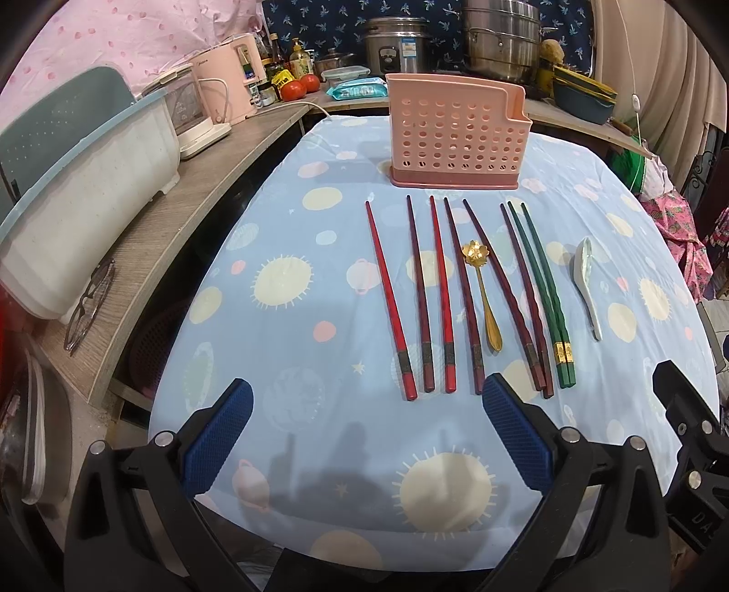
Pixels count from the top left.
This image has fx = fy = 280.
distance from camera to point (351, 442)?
Approx. 0.179 m.
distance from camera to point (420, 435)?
Approx. 0.177 m.
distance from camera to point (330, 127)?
Approx. 0.526 m.
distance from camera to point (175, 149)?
Approx. 0.350 m.
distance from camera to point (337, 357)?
Approx. 0.220 m.
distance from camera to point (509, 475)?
Approx. 0.148 m.
